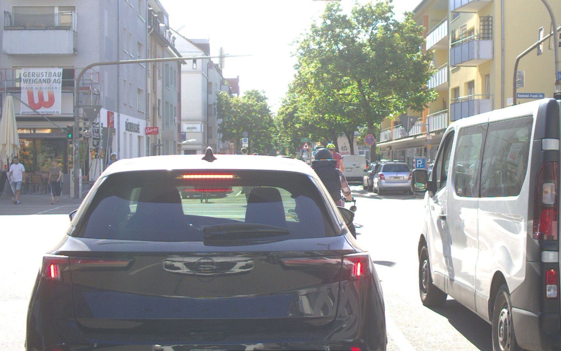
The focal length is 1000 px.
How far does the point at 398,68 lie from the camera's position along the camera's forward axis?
2073 inches

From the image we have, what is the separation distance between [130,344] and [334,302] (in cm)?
95

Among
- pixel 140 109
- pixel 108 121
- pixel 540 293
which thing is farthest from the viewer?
pixel 140 109

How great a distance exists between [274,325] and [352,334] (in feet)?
1.21

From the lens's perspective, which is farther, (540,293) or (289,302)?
(540,293)

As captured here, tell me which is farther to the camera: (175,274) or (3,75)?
(3,75)

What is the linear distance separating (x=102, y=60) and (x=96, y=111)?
24.8ft

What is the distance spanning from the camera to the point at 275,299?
4551 millimetres

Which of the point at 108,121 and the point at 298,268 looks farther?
the point at 108,121

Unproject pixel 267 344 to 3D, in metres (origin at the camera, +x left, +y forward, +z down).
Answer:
(0.05, 4.56, 0.78)

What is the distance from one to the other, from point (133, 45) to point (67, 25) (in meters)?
8.13

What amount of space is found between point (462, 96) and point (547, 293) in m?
53.8

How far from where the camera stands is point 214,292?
4536 mm

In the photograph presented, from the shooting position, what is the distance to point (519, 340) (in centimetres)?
674

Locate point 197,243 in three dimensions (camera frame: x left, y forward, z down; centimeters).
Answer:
(38, 465, 33)

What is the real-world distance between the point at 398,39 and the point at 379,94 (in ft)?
14.6

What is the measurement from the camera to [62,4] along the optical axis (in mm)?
46886

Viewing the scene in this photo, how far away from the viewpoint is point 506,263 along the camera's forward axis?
23.4ft

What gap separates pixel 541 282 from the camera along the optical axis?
248 inches

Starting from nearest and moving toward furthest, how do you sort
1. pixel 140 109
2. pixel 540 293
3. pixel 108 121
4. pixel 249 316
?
1. pixel 249 316
2. pixel 540 293
3. pixel 108 121
4. pixel 140 109

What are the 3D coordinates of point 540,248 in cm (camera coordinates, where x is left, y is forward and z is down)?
(-163, 623, 47)

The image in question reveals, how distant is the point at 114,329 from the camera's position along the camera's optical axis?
4.45 metres

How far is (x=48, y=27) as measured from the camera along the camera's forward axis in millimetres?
45637
